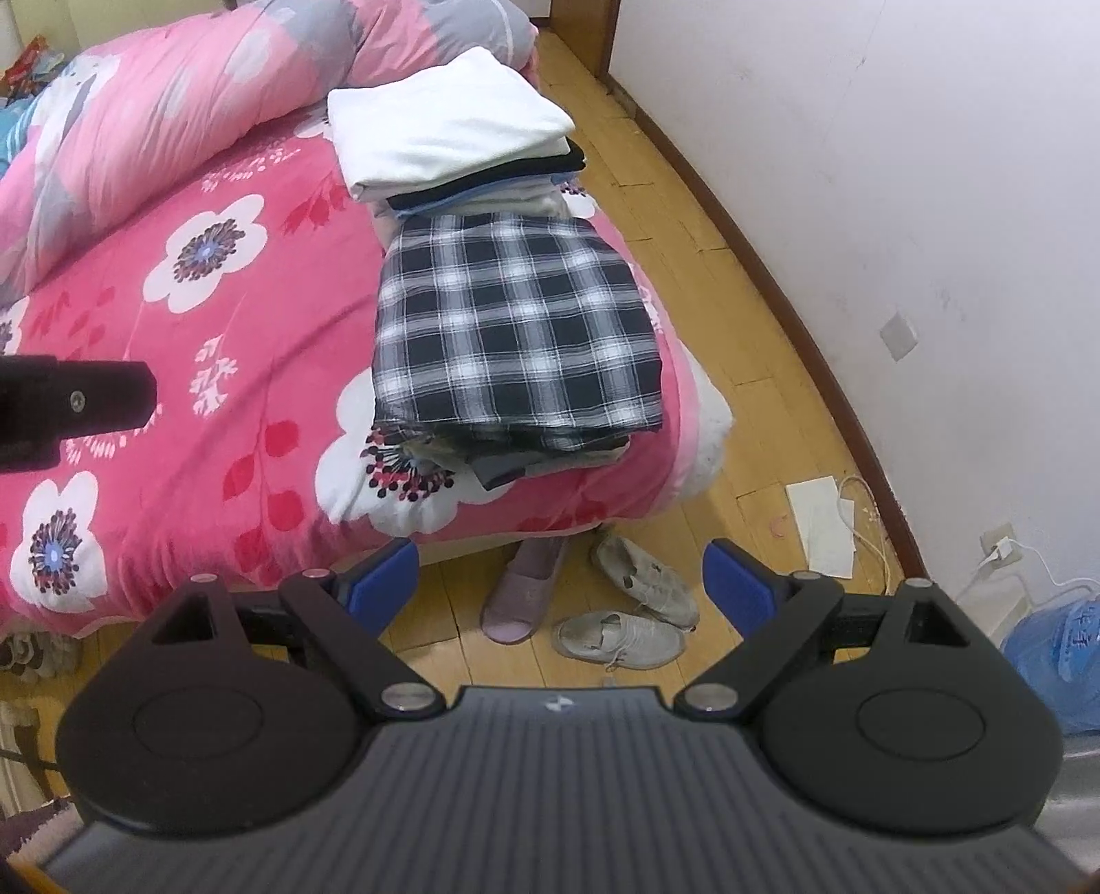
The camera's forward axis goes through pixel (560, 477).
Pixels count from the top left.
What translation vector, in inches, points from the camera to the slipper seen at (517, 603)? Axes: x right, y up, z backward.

(-2.8, -10.6, -33.6)

